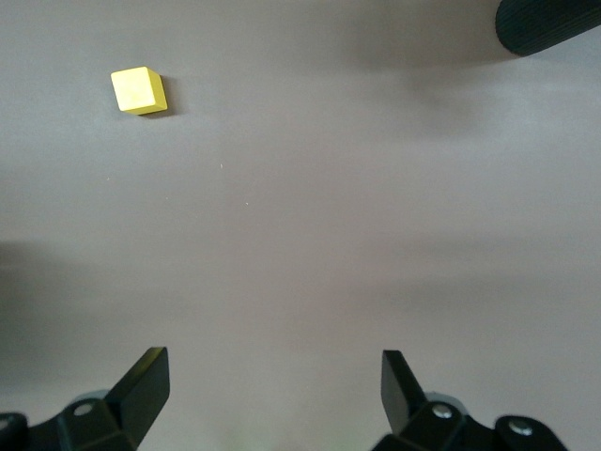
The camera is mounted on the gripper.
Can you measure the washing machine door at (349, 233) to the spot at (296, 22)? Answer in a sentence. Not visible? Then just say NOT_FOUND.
NOT_FOUND
Determine whether the block is positioned farther from the camera than the spot at (329, 178). (yes/no)
Not visible? Then just say NOT_FOUND.
no
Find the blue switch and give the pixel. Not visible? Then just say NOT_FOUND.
NOT_FOUND
Say the depth of the spot at (88, 360). Tell me briefly.
About 60.6cm from the camera.
